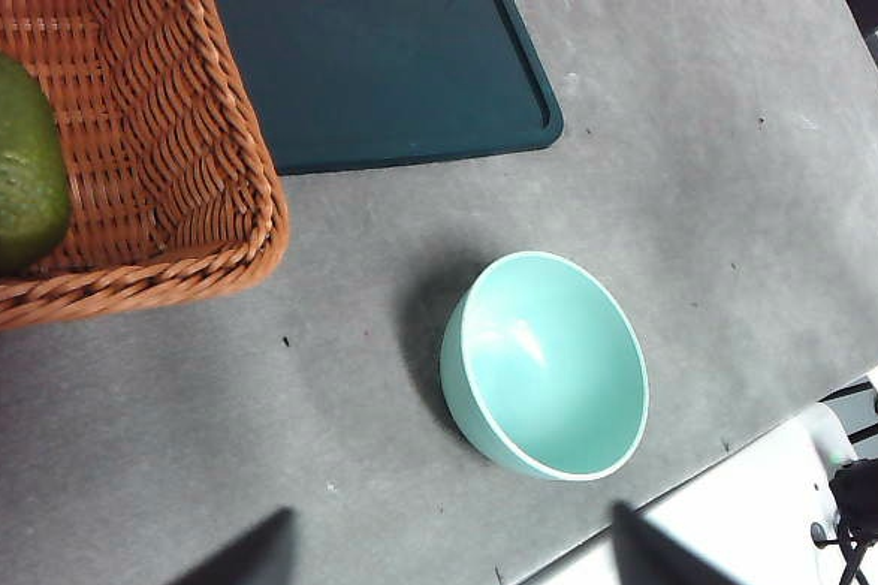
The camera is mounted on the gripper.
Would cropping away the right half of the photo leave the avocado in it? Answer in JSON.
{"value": "yes"}

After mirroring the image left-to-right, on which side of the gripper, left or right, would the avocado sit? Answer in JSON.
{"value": "right"}

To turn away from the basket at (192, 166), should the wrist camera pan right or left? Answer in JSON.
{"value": "right"}

